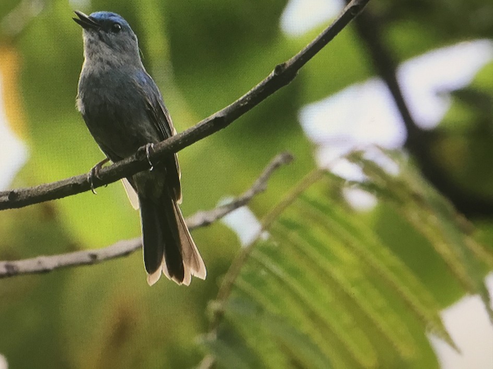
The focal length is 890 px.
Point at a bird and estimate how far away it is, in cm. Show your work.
Position in the image: (131, 130)
Opposite edges: (93, 14), (183, 284)
Size in pixels = sqrt((183 - 93)^2 + (284 - 14)^2) = 285 px
Real size ≈ 14.5 cm
Depth = focal length * real size / size in pixels = 890 * 14.5 / 285 = 45.3 cm
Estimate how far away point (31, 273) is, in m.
0.422
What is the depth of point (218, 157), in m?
0.444
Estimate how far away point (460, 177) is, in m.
0.438
